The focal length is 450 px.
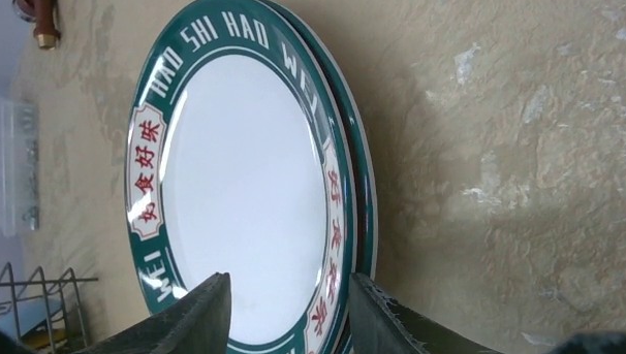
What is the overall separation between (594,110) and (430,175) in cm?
5.4

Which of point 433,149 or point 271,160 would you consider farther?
point 271,160

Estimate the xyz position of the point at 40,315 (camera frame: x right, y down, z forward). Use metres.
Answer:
(-0.283, 0.144, 0.451)

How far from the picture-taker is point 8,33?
69.7cm

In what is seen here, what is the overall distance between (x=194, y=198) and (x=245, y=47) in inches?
4.08

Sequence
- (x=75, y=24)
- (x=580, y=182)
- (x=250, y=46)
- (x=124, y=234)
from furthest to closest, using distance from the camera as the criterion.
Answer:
(x=75, y=24) → (x=124, y=234) → (x=250, y=46) → (x=580, y=182)

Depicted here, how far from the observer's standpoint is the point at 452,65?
15.3 centimetres

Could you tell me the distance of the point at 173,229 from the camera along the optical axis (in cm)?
28.4

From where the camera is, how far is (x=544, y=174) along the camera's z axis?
0.437 ft

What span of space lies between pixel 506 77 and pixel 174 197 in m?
0.21

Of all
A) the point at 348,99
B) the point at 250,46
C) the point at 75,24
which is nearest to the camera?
the point at 348,99

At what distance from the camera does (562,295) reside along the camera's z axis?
131 mm

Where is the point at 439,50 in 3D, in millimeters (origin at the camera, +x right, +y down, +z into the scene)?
(43, -44, 156)

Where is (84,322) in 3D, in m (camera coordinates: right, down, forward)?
(-0.262, 0.166, 0.500)

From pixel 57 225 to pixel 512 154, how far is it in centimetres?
60.1

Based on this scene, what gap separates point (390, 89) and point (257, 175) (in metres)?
0.08

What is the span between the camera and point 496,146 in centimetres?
14.3

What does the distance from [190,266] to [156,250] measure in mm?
30

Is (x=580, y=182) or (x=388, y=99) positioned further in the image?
(x=388, y=99)

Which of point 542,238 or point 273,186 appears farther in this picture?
point 273,186

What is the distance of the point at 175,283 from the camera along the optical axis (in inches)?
10.96

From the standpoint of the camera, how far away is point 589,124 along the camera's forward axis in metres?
0.12

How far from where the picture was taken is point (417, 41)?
162mm
